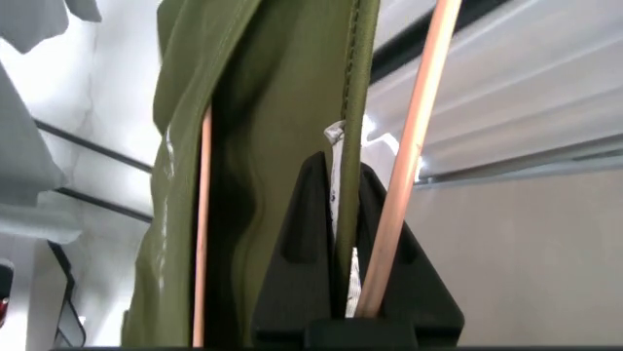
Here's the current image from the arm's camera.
**Check whether the distance from the camera to the spot at pixel x=559, y=113 exceeds 70 cm.**
yes

**The spot at pixel x=495, y=76 — depth? Measure in cm.**
105.9

**What distance is the spot at pixel x=494, y=238 from the camera at? Measure in cm.**
110.1

**Find the distance between the spot at pixel x=494, y=238 and the spot at pixel x=493, y=153. Measure in cm.**
44.4

**Estimate, in the real 3D scene, the distance from the spot at pixel x=117, y=277 to the spot at pixel x=559, y=113. Measure in cm.**
160.0

**Estimate the distance that separates the spot at pixel x=569, y=86 and the spot at pixel x=495, y=76. Measure in cm.**
23.5

**From where the camera stands, is the spot at pixel x=538, y=200 or the spot at pixel x=117, y=277 closer?**
spot at pixel x=117, y=277

